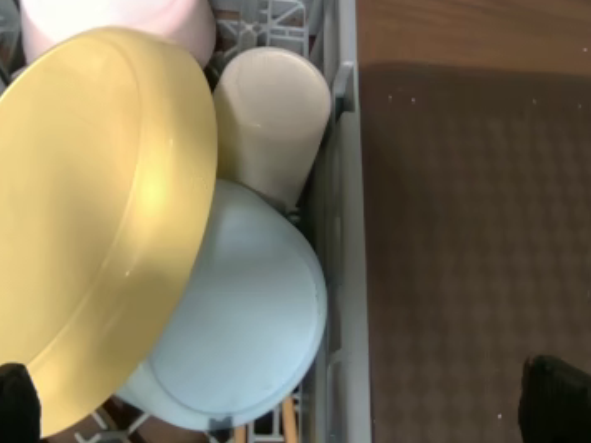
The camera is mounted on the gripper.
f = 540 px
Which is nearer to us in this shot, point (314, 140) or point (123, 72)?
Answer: That would be point (123, 72).
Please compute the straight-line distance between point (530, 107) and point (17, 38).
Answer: Around 37.5 centimeters, point to point.
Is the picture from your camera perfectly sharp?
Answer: No, the picture looks somewhat soft and blurry.
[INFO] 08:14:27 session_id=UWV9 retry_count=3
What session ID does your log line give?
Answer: The session ID in the log line is UWV9.
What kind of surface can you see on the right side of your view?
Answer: A dark brown surface
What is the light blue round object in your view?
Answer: An upside-down bowl or cup
